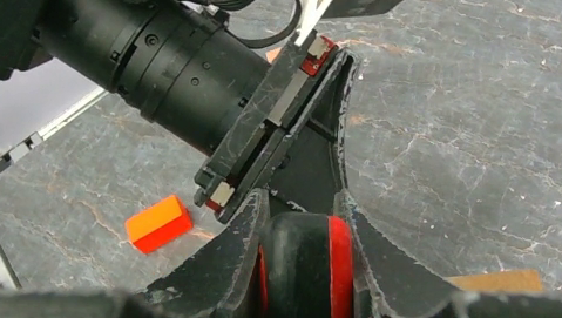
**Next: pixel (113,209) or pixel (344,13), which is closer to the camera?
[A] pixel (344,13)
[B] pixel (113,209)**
A

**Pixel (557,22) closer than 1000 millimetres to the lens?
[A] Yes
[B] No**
A

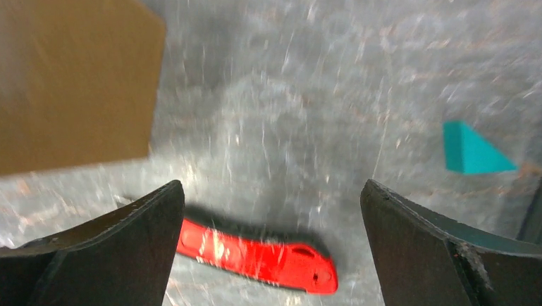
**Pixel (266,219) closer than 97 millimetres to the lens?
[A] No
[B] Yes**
A

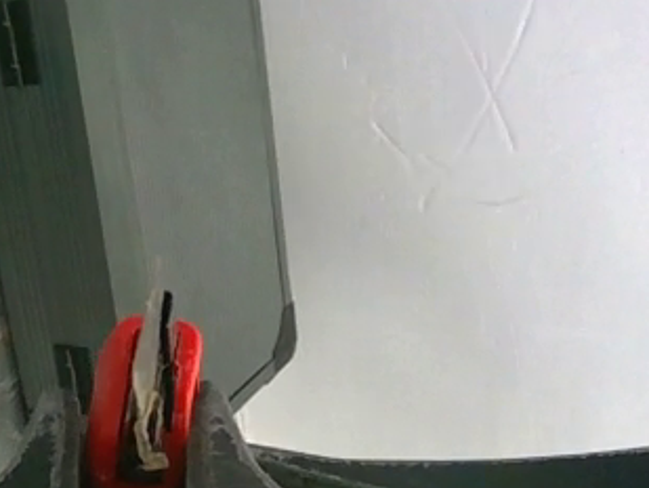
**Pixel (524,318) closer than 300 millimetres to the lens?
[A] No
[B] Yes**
A

